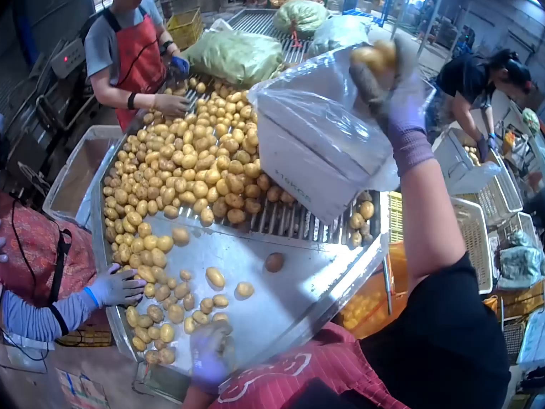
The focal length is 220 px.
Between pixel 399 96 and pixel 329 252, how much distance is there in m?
0.455

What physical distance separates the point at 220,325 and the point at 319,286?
0.913 feet

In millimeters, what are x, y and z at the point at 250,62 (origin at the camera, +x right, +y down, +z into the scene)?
(-92, -551, 721)

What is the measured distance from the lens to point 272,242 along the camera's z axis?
585 mm

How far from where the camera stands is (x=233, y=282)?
1.794ft

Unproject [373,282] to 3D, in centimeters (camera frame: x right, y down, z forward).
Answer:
(54.4, 42.7, 104.9)

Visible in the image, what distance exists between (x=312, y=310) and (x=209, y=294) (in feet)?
0.872

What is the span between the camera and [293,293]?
0.534 meters

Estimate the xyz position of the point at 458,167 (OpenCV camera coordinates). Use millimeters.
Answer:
(966, -191, 821)

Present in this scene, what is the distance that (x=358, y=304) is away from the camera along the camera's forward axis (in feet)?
3.140

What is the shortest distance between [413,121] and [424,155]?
0.042m

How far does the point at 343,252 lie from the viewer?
1.895 ft

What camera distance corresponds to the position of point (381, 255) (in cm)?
53.2

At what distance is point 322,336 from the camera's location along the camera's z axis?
45.0 centimetres

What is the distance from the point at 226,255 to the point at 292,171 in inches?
11.21

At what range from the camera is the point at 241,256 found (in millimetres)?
571

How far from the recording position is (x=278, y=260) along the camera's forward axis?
531 millimetres

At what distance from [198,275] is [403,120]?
567 mm
